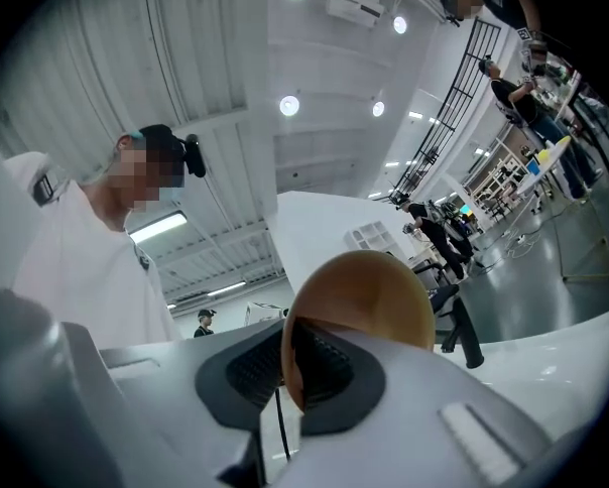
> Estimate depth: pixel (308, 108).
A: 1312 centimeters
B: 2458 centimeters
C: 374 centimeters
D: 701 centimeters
C
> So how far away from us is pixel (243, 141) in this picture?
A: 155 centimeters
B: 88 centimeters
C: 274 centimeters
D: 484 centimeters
A
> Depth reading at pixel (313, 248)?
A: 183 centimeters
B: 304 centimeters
B
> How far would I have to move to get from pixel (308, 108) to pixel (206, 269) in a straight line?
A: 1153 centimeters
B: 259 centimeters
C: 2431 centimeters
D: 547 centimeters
D
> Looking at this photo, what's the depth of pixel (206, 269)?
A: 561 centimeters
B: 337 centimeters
B
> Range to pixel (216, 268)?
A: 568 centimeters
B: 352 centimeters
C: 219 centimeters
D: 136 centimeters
B
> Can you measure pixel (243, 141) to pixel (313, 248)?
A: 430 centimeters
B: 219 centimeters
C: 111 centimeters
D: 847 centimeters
B
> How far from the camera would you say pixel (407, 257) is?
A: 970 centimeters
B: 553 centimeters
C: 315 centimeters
C
